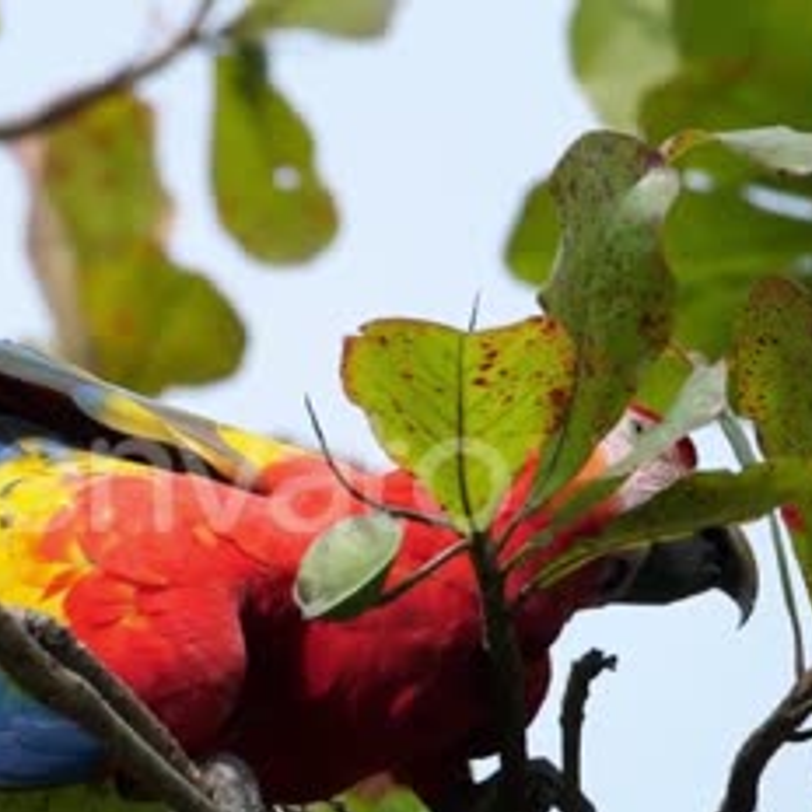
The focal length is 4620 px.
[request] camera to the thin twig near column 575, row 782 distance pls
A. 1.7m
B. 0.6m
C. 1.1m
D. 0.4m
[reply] A
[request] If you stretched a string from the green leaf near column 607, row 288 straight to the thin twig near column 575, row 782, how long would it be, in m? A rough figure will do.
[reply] 0.2m.
